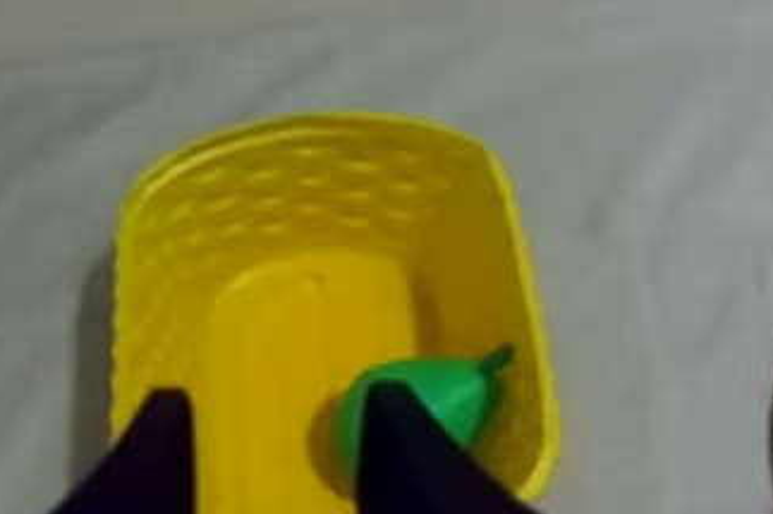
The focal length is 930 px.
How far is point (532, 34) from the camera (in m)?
0.640
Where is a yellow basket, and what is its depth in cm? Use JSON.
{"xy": [288, 199], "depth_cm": 52.4}
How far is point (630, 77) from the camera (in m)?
0.608
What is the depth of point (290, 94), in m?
0.639
